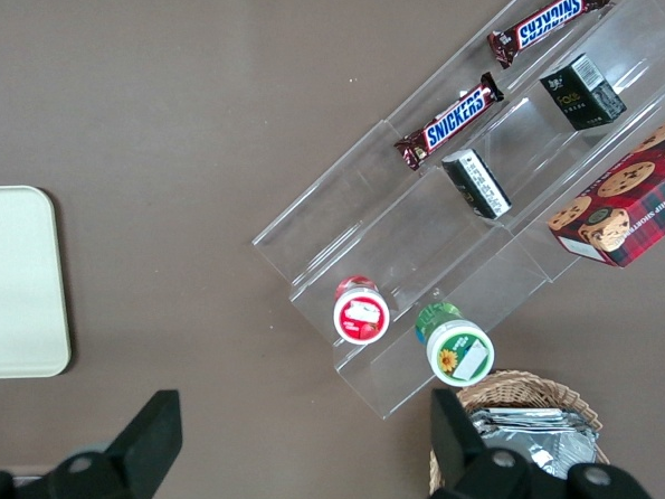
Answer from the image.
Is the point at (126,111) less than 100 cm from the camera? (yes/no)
yes

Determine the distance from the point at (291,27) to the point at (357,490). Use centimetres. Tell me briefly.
65.6 cm

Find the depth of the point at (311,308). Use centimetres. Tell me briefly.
53.4 cm or so.

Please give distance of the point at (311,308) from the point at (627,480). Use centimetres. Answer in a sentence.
The distance is about 45.5 cm.

